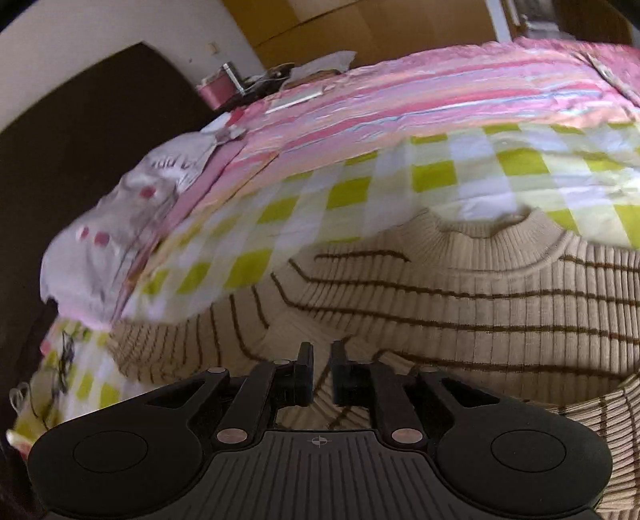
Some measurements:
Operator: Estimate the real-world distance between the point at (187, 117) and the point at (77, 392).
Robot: Approx. 118.3 centimetres.
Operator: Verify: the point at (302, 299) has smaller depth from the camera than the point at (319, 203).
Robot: Yep.
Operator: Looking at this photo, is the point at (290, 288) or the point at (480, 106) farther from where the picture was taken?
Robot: The point at (480, 106).
